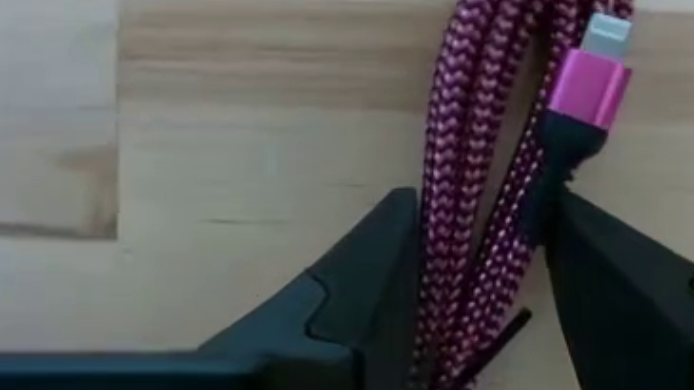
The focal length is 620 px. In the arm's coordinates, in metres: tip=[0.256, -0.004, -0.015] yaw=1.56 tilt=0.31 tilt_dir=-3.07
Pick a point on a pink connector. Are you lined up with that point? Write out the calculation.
Pink connector: at (588, 82)
Going straight down, the gripper lands at: (496, 224)
Error right in the picture ≈ 0.013 m
Error up in the picture ≈ 0.024 m
Picture right, in the arm's axes = (cos(yaw), sin(yaw)) = (cos(1.56), sin(1.56)) = (0.011, 1.000)
Picture up, in the arm's axes = (-sin(yaw), cos(yaw)) = (-1.000, 0.011)
Move = error right × picture right + error up × picture up = 0.013 × (0.011, 1.000) + 0.024 × (-1.000, 0.011) = (-0.024, 0.013) m
Goal = tip + move = (0.256, -0.004) + (-0.024, 0.013) = (0.232, 0.009) m
Distance to move = √((-0.024)² + 0.013²) = 0.027 m
Lined up (within 0.02 m)? 0.027 ≥ 0.02, so no
